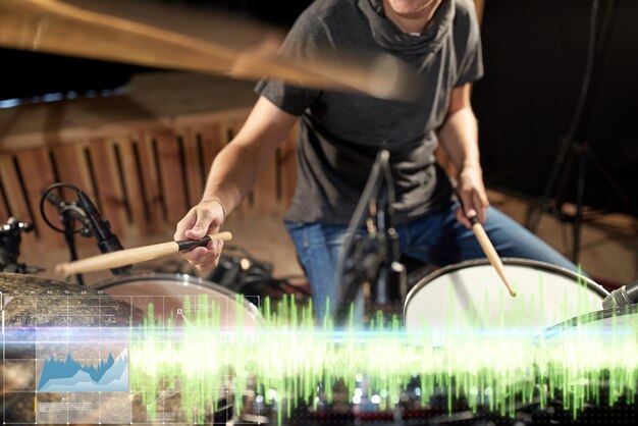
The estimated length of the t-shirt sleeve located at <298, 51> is 0.23 m.
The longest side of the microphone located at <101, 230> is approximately 0.19 m.
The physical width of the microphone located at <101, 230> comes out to 0.04 m.
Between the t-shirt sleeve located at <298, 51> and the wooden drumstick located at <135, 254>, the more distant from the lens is the t-shirt sleeve.
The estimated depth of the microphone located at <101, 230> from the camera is 2.03 m.
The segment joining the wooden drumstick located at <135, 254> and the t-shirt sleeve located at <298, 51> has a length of 0.67 m.
